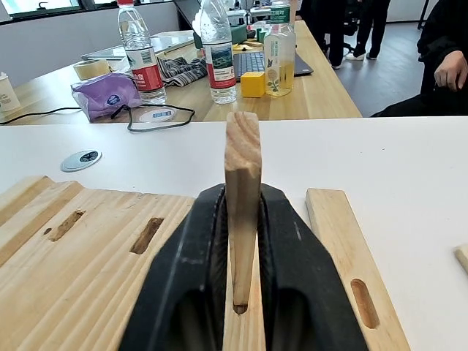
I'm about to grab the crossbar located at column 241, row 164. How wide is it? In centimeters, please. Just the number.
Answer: 1.1
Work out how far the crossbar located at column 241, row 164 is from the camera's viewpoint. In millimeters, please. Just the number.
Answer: 73
